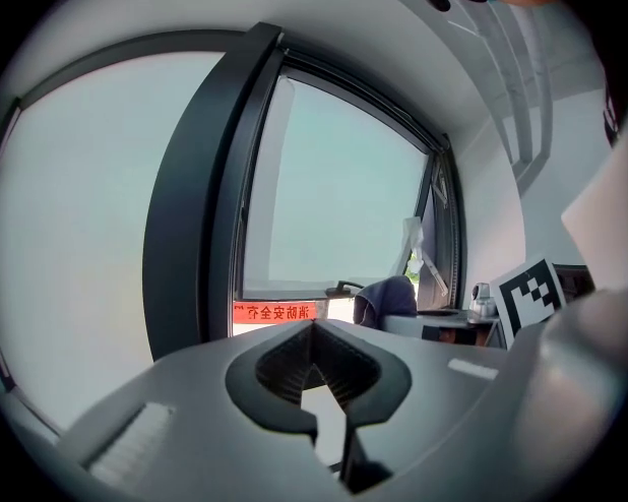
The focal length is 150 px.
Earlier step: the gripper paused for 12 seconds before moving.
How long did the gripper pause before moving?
12 seconds

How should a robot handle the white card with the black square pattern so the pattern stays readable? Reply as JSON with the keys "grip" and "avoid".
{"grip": "hold it gently by the edges", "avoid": "bending it or covering the black pattern"}

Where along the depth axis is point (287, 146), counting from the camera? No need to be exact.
16 inches

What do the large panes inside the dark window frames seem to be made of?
Frosted or hazy glass

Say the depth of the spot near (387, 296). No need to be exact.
7 inches

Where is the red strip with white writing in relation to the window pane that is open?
Just below its lower edge

